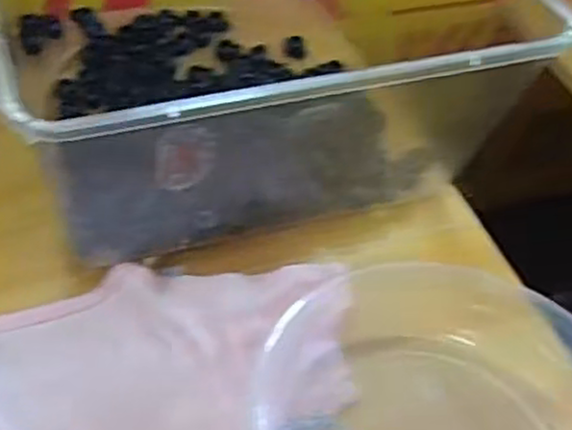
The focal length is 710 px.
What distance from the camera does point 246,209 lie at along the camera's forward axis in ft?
1.458

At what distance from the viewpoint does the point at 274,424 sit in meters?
0.371

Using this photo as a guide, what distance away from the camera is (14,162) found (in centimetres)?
44.2

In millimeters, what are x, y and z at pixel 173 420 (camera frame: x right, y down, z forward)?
(-60, 109, 363)

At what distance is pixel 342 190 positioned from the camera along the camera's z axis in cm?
46.3

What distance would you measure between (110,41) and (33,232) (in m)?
0.198

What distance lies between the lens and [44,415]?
1.148ft

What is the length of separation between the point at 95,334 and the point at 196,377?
63 mm

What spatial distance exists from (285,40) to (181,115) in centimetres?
29.0

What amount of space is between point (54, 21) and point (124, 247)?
0.775 ft

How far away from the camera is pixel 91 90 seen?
52.2 cm

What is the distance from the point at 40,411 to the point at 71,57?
0.976 ft

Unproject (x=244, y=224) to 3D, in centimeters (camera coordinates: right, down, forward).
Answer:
(-2.8, 0.6, 44.7)

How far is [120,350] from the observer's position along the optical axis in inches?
15.06

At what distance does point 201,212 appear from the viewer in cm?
43.2

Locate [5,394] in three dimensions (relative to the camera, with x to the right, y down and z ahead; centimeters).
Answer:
(-15.0, 9.6, 35.4)

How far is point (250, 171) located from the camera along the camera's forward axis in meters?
0.441

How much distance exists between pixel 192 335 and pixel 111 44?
27.4 centimetres
